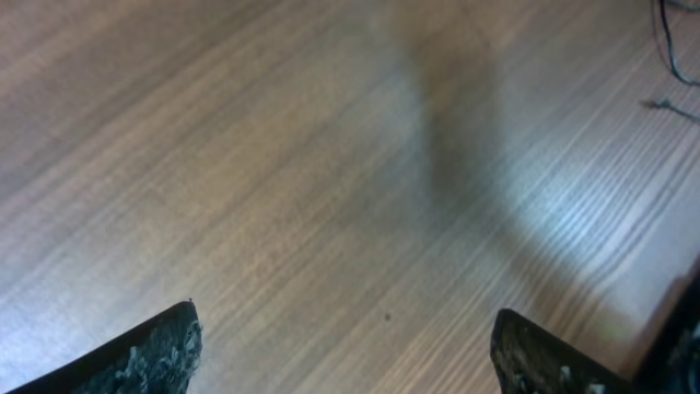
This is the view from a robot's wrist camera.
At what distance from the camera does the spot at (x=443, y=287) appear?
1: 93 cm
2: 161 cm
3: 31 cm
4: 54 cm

3

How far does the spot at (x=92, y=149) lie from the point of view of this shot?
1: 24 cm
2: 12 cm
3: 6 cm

1

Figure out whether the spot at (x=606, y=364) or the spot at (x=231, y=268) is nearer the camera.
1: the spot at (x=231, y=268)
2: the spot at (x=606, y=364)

1

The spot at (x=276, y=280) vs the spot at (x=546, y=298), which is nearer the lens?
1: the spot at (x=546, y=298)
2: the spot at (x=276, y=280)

2

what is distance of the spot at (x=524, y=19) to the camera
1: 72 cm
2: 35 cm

2

